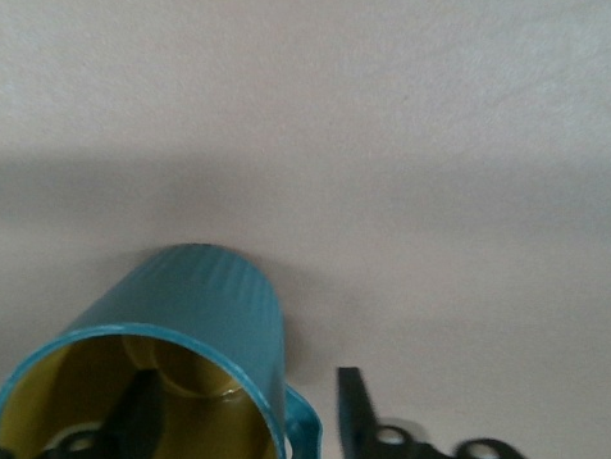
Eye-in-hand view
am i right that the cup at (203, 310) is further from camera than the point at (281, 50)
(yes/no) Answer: No
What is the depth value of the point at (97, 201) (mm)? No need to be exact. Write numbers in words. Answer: Two hundred twenty millimetres
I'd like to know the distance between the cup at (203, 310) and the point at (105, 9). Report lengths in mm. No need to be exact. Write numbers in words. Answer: One hundred forty millimetres
